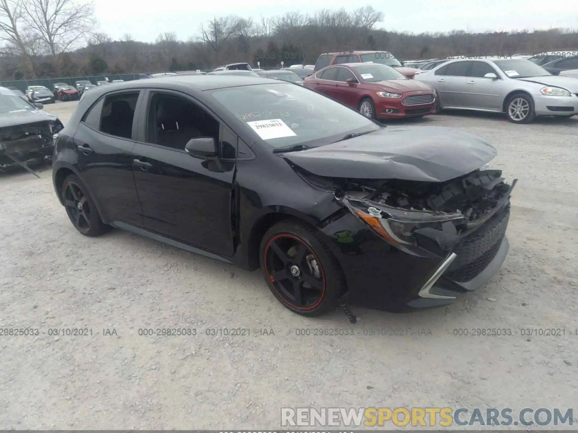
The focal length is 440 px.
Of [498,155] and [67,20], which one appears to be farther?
[67,20]

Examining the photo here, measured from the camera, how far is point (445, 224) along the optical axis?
2665 millimetres

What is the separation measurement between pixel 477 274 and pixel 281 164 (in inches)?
60.8

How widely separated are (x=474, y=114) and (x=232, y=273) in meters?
11.0

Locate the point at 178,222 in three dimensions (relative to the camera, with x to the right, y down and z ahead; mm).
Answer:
(-950, 55, 3776)

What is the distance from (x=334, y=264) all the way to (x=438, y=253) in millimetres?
648

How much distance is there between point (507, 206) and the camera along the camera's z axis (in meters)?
3.30

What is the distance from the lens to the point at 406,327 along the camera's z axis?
3.06 meters

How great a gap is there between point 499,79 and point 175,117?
974cm

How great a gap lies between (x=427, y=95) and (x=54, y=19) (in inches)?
2523

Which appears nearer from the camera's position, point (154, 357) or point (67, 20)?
point (154, 357)

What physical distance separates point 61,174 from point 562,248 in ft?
17.1

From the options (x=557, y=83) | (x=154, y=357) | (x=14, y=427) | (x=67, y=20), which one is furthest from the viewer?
(x=67, y=20)

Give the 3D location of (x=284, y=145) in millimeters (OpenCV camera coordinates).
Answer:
(-37, -532, 3300)

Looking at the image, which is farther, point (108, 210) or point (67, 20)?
point (67, 20)

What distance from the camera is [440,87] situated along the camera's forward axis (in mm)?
12310

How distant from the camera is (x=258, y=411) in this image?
2.45 meters

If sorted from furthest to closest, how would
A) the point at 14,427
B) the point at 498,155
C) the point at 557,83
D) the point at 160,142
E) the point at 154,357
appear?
the point at 557,83, the point at 498,155, the point at 160,142, the point at 154,357, the point at 14,427

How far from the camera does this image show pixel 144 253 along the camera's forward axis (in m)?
4.52

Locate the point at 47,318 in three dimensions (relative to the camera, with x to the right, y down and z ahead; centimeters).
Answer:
(-191, 81, 348)

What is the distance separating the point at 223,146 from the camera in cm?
335

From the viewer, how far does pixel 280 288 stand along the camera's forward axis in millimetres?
3302

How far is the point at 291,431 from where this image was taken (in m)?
2.33
